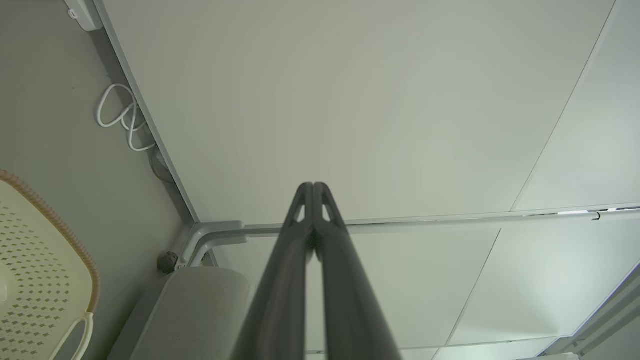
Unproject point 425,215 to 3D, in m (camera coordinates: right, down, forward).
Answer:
(0.393, 0.161, 0.914)

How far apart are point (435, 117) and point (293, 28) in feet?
1.466

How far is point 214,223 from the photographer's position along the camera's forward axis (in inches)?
36.33

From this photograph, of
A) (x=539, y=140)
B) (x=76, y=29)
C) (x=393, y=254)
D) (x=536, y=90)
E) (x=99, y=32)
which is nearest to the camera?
(x=76, y=29)

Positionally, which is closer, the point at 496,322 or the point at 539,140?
the point at 539,140

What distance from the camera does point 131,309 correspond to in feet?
2.141

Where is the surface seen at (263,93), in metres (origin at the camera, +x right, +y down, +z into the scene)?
(-0.151, -0.209, 0.646)

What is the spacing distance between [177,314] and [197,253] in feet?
1.164

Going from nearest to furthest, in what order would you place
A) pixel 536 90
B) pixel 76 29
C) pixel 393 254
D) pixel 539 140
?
pixel 76 29
pixel 536 90
pixel 539 140
pixel 393 254

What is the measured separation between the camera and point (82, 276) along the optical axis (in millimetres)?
389

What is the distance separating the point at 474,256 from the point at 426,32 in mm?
911

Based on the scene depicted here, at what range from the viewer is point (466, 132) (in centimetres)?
71.9

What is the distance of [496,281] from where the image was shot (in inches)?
44.16

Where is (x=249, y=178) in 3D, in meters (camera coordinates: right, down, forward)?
(-0.234, 0.018, 0.806)

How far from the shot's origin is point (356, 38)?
0.577m

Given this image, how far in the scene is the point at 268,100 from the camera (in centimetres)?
65.7

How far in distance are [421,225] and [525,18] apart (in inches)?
26.84

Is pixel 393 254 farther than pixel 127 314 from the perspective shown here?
Yes

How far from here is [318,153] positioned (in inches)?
29.79

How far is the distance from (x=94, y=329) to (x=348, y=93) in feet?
2.760

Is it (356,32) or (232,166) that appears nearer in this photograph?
(356,32)

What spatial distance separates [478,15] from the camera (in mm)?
549

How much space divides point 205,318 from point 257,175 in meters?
0.413
